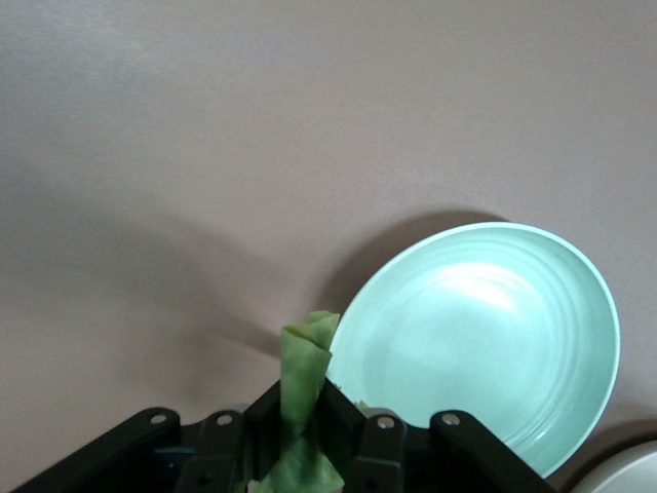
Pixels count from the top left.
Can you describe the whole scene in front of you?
Your black gripper is holding a crumpled green piece that looks like lettuce above a plain, light greyish surface. A round mint-coloured plate lies on the surface to the right, and part of a whitish round item shows in the bottom right corner. Soft shadows fall across the surface.
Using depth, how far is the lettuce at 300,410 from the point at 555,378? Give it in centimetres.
Just about 22 centimetres.
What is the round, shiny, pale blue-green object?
It is a plate.
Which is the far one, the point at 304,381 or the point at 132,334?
The point at 132,334 lies farther out.
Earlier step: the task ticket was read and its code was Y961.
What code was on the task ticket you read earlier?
The task ticket code was Y961.
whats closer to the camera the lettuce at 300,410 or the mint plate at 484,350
The lettuce sits closer.
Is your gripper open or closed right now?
Your gripper is closed around something.
